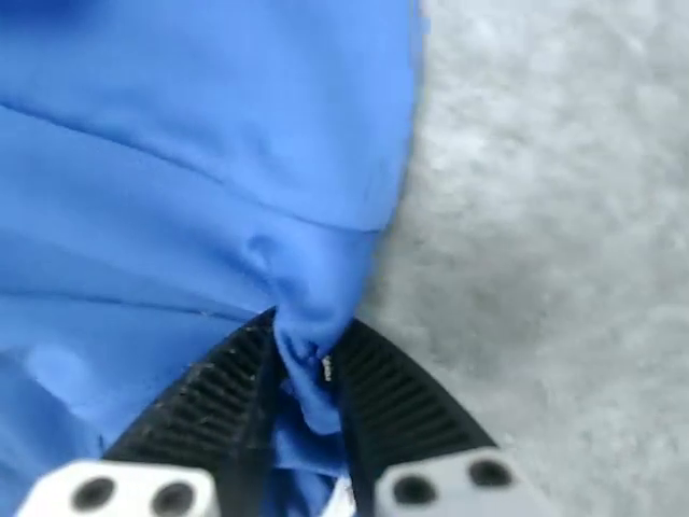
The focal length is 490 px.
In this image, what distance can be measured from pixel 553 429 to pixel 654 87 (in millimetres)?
92

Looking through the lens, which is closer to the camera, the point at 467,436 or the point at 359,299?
the point at 467,436

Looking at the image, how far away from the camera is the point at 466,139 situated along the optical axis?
108 millimetres

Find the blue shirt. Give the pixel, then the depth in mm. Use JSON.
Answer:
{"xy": [216, 141], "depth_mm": 108}

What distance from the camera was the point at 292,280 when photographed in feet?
0.38

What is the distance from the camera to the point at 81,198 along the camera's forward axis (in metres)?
0.12

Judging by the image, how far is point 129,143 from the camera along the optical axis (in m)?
0.11

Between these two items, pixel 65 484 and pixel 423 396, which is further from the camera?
pixel 423 396

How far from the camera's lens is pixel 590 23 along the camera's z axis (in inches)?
3.80

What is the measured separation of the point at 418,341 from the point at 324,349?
1.08 inches

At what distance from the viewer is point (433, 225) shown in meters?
0.12

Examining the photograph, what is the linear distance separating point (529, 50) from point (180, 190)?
0.08m

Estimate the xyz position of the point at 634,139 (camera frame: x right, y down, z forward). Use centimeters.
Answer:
(6.3, -2.4, 10.4)

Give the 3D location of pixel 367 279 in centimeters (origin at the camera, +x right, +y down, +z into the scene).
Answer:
(0.7, 0.7, 12.2)

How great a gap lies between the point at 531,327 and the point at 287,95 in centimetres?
8.3

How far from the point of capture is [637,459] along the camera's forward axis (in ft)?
0.46

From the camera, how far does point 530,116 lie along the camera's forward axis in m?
0.10
